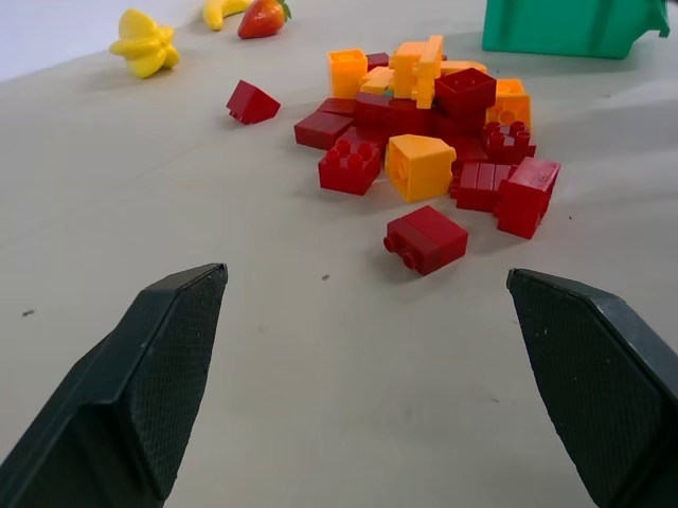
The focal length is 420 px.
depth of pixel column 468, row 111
25.5cm
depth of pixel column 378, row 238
21.9cm
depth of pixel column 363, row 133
28.4cm
